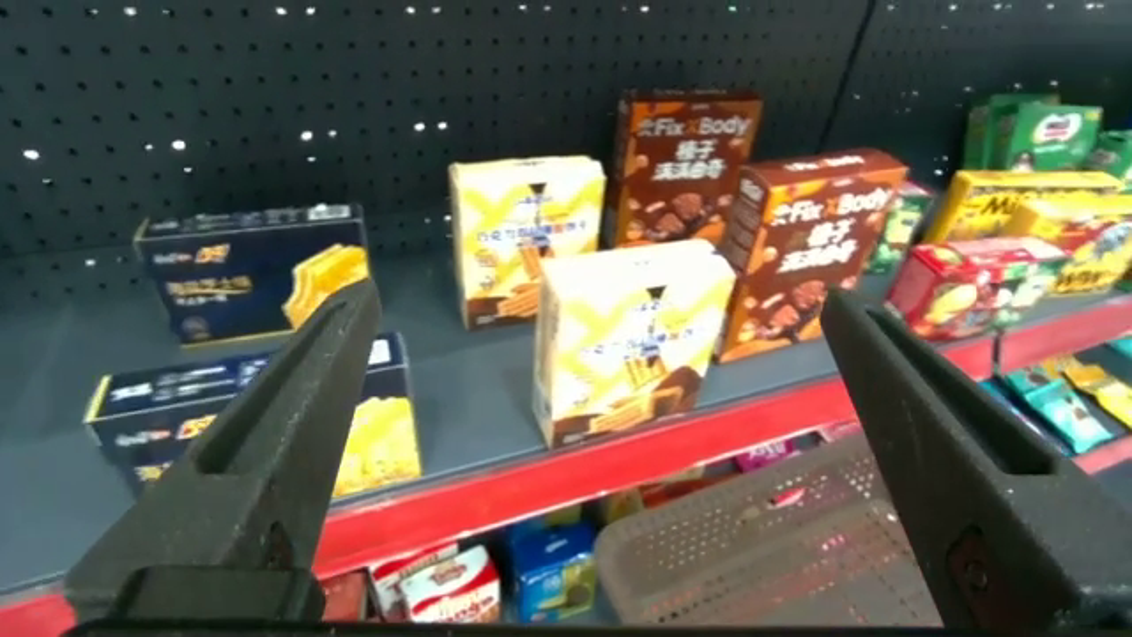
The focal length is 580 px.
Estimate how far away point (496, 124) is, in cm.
58.6
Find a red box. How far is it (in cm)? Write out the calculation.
Pixel: (968, 283)
Edges: (888, 296), (1053, 281)
Apparent size = √((1053 - 888)² + (296 - 281)²) = 166 px
Real size ≈ 15.9 cm
Distance = focal length × real size / apparent size = 580 × 15.9 / 166 = 55.6 cm
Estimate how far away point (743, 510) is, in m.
0.54
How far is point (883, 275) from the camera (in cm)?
68.4
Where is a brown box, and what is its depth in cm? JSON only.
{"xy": [816, 200], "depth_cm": 44.5}
